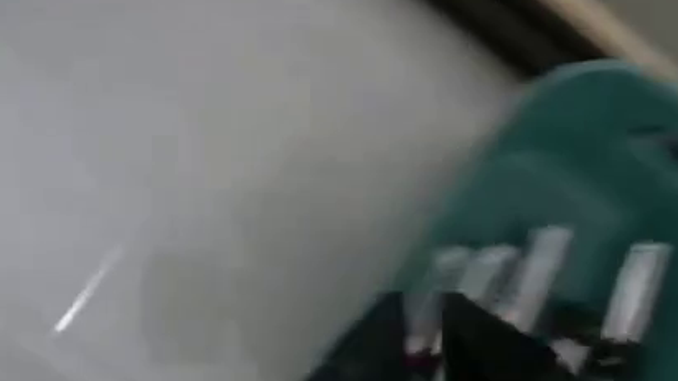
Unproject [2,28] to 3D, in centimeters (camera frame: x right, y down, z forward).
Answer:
(-10.0, -4.8, 16.7)

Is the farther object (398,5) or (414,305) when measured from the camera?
(398,5)

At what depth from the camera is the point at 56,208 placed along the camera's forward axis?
0.540ft

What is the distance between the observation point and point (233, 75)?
6.80 inches

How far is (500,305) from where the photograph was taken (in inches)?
5.95

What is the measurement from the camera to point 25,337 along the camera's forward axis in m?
0.161

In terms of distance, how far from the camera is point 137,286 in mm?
165

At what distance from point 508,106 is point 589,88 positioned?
5.3 cm

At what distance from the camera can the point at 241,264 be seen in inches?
6.62

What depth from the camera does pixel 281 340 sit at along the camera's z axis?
0.167 metres

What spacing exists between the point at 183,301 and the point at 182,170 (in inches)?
1.59

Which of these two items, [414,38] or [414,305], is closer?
[414,305]

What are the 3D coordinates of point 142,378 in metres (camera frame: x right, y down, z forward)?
(-0.060, 0.058, 0.163)

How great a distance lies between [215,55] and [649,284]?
0.157 meters

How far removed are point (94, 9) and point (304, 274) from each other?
10.4 cm

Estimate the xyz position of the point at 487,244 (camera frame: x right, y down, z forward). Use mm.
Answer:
(47, 17, 165)

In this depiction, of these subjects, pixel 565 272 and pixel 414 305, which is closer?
pixel 414 305

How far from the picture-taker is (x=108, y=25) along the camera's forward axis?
17.0 centimetres

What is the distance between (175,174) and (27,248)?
4.9cm

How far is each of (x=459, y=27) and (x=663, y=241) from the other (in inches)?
3.76

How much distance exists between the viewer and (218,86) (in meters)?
0.172
